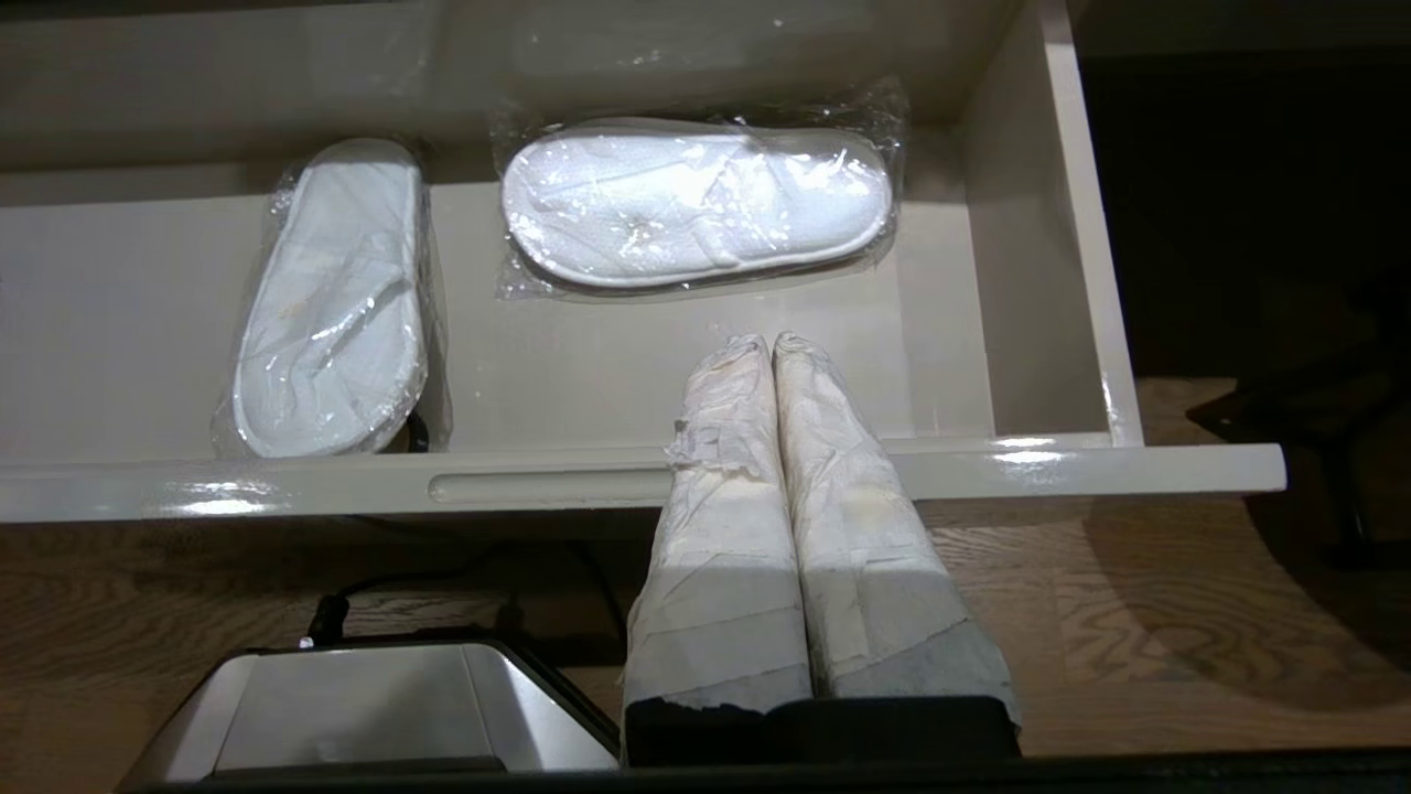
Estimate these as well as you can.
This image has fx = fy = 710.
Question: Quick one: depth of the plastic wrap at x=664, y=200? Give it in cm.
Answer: Close to 50.6 centimetres.

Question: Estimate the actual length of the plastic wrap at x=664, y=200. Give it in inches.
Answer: It measures roughly 11.4 inches.

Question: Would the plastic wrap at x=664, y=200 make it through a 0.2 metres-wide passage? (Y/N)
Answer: Y

